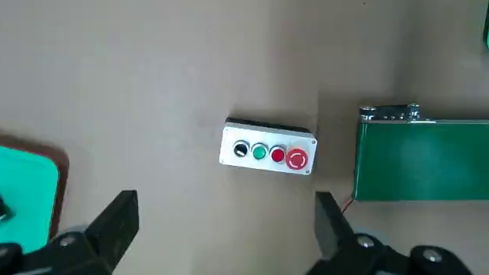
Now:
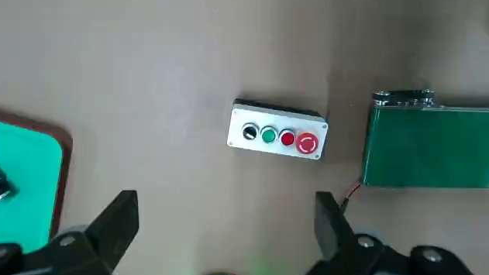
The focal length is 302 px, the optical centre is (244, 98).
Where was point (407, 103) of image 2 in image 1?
[393, 117]
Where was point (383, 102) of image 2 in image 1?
[369, 117]
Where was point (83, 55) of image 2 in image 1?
[80, 79]
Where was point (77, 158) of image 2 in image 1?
[74, 180]
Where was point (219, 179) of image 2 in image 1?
[214, 197]
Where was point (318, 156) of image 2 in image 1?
[308, 172]
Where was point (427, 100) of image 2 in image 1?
[413, 113]
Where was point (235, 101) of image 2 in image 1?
[226, 120]
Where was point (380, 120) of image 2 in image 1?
[368, 134]
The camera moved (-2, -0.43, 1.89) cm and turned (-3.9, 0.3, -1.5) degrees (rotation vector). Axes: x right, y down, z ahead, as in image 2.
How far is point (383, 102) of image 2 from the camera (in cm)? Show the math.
Same point in image 1: (369, 117)
Lens distortion: small
Without the rotation = (369, 117) rotated by (3.9, -0.3, 1.5) degrees = (367, 100)
Disparity in x = 367 - 383 = -16 px
Pixels from centre = 367 - 244 = 123 px
Depth = (focal length × move right - pixels from centre × move ahead) / disparity = (302 × (-2) - 123 × 1.89) / (-16) = (-604 - 232.47) / (-16) = -836.47 / (-16) = 52.3 cm
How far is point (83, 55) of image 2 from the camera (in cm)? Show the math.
Same point in image 1: (80, 79)
Lens distortion: small
Without the rotation = (80, 79) rotated by (3.9, -0.3, 1.5) degrees = (78, 54)
Disparity in x = 78 - 83 = -5 px, too small to triangulate
Estimated depth ≈ 55.6 cm
